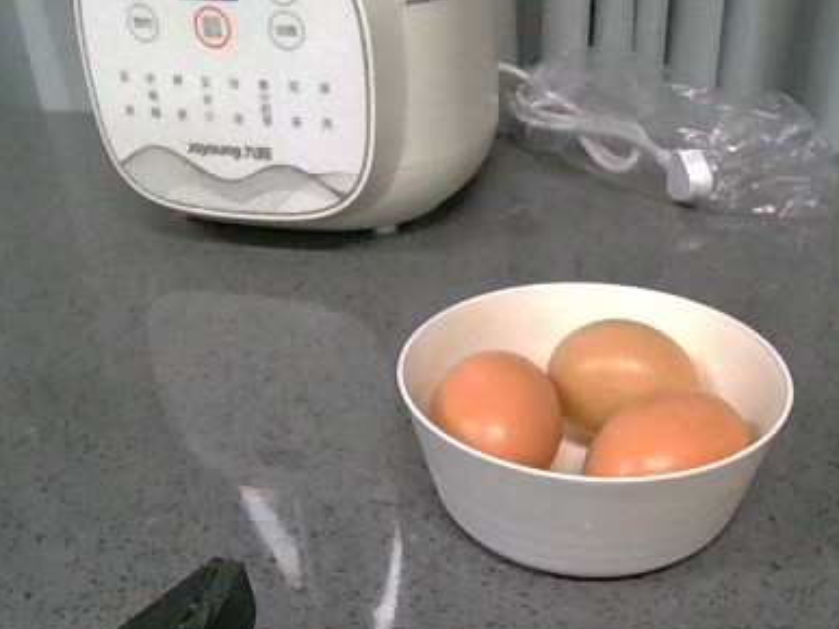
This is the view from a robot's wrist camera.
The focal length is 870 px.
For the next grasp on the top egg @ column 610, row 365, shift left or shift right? right
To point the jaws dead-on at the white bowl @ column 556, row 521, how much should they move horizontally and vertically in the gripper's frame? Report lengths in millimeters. right: 2, then down: 74
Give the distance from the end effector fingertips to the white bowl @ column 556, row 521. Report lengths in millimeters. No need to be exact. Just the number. 128
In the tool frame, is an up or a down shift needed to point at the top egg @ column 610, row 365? down
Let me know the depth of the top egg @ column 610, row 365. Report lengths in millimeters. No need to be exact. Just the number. 279
